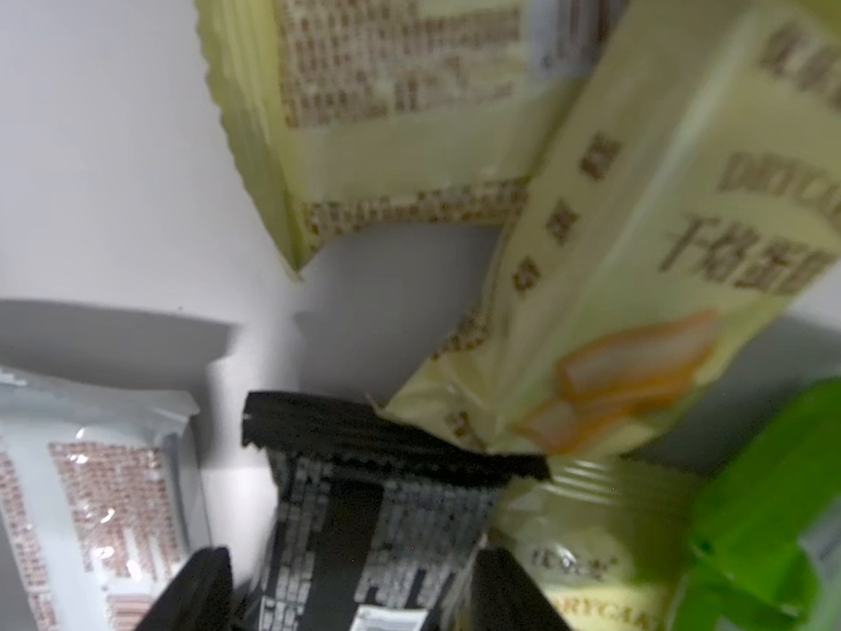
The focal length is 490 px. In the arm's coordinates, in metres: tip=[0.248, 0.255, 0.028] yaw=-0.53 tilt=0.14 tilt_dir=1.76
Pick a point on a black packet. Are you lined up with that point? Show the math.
Black packet: pixel (375, 512)
Going straight down, the gripper lands at: (359, 574)
Gap right in the picture ≈ 0.003 m
Gap up in the picture ≈ 0.017 m
Picture right, in the arm's axes = (cos(yaw), sin(yaw)) = (cos(-0.53), sin(-0.53)) = (0.863, -0.506)
Picture up, in the arm's axes = (-sin(yaw), cos(yaw)) = (0.506, 0.863)
Move = gap right × picture right + gap up × picture up = 0.003 × (0.863, -0.506) + 0.017 × (0.506, 0.863) = (0.011, 0.013) m
Target = tip + move = (0.248, 0.255) + (0.011, 0.013) = (0.259, 0.268) m
Length of the move = √(0.011² + 0.013²) = 0.017 m
Lined up (within 0.02 m)? 0.017 < 0.02, so yes
